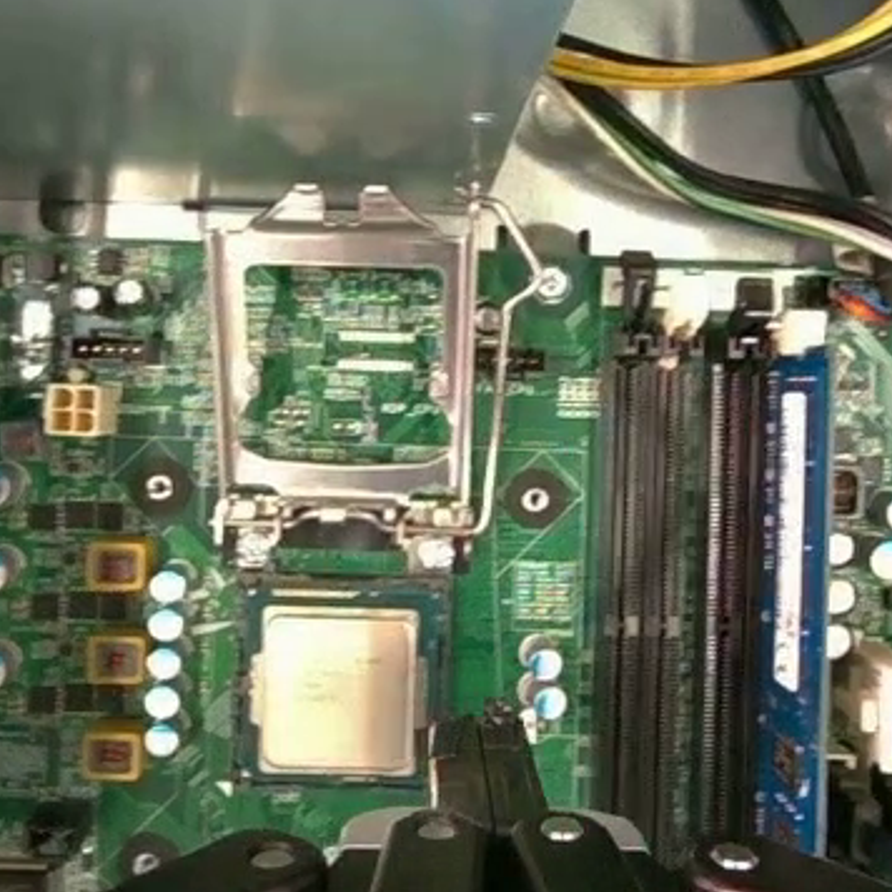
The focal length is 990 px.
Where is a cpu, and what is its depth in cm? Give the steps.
Pixel: (342, 687)
Edges: (251, 691), (427, 691)
Size in the image = 427 - 251 = 176 px
Actual size ≈ 3.4 cm
Depth = focal length * actual size / size in the image = 990 * 3.4 / 176 = 19.1 cm
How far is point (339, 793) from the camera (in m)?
0.199
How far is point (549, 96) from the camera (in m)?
0.207
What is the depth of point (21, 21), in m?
0.103
